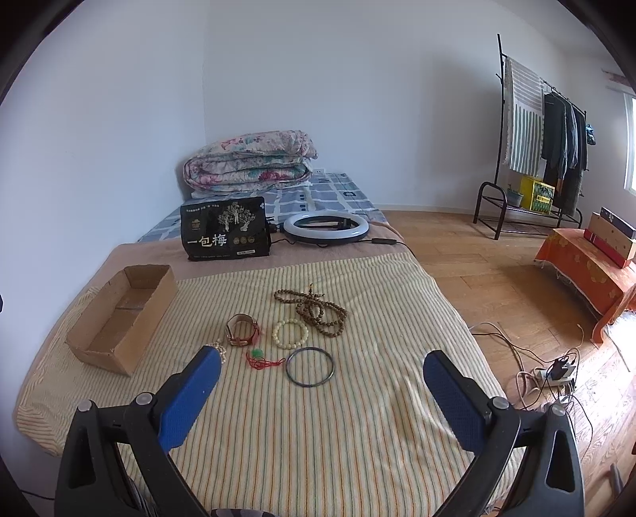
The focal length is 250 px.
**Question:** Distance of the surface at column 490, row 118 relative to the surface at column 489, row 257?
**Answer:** Roughly 134.0 centimetres.

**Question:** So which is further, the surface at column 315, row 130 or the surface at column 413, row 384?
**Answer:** The surface at column 315, row 130, I'd say.

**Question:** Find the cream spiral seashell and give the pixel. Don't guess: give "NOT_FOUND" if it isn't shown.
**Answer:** NOT_FOUND

